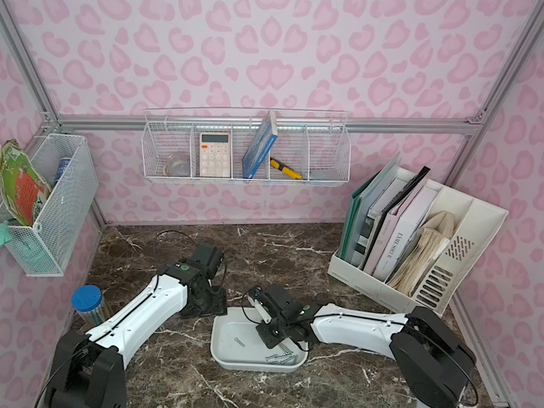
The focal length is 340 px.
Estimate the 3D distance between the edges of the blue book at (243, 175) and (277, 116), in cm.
19.1
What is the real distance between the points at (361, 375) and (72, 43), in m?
1.10
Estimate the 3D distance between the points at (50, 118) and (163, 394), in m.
0.79
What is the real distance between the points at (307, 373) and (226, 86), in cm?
78.8
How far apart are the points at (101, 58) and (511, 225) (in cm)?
113.2
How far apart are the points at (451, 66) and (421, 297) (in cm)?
63.0
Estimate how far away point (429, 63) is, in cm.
87.0
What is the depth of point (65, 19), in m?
0.79
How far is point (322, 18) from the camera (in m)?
0.80
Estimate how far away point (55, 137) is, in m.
0.91
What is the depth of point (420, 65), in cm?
87.4
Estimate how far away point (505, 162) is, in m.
0.92
